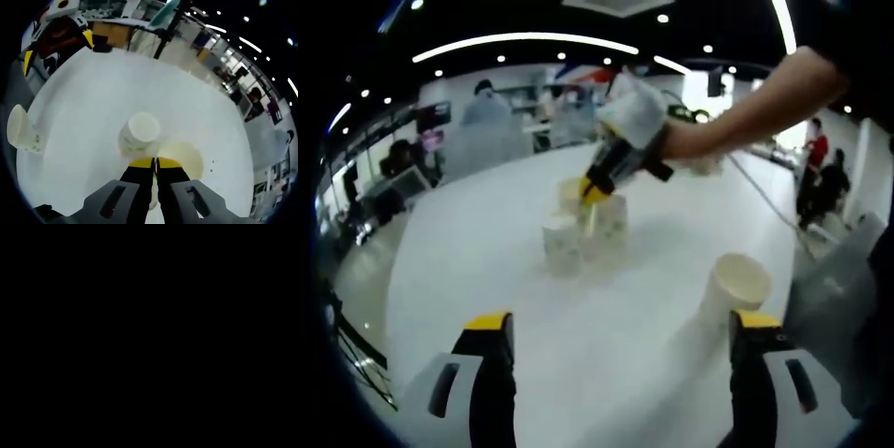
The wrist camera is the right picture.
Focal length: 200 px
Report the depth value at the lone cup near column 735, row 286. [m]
about 0.165 m
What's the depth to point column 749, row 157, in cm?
about 136.4 cm
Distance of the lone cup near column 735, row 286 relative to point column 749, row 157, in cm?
about 173.3 cm
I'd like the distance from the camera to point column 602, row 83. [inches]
about 178.6 in
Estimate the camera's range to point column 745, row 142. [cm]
about 20.8 cm
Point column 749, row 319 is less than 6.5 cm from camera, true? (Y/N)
N
